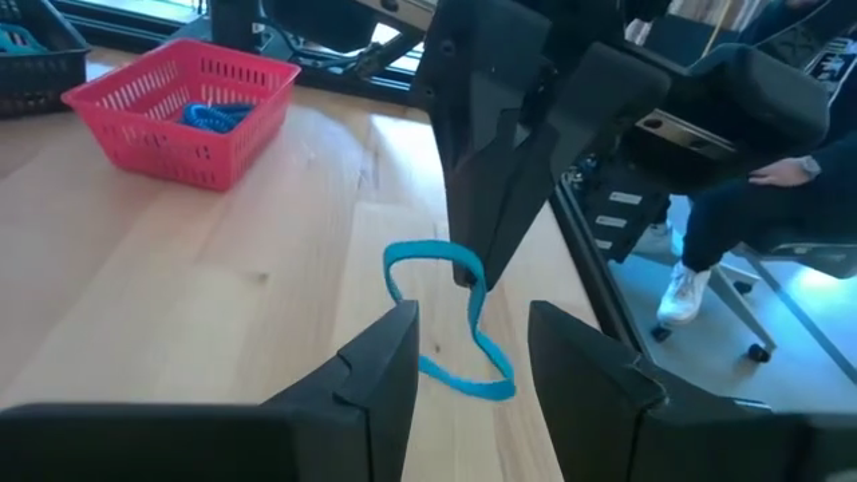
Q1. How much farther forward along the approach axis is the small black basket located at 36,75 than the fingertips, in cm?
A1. That'd be 26.8 centimetres.

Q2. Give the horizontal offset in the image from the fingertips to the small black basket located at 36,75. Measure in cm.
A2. It's 32.4 centimetres to the left.

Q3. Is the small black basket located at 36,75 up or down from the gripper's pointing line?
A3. Go up.

